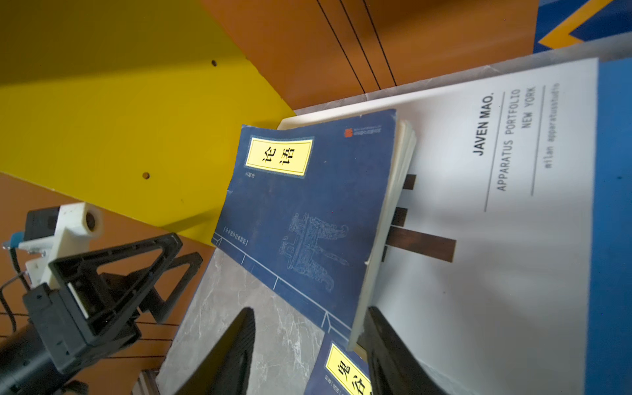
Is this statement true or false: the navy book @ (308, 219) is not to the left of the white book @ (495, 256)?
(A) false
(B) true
(A)
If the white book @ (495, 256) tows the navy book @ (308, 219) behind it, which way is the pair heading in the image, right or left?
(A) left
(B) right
(B)
